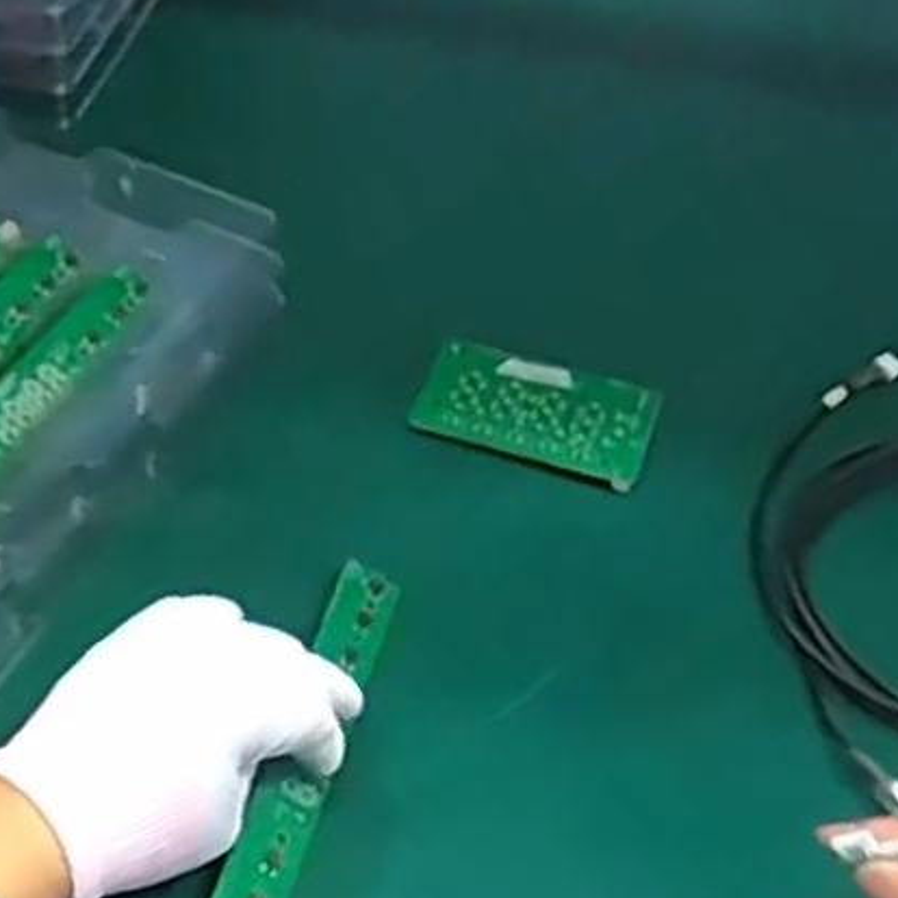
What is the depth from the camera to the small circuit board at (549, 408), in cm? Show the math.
Edges: (427, 376), (651, 444)
Real size across the line of sight ≈ 10.9 cm
Size in the image = √((651 - 427)² + (444 - 376)²) = 234 px
Focal length ≈ 1390 px
Depth = focal length · real size / size in the image = 1390 · 10.9 / 234 = 64.7 cm
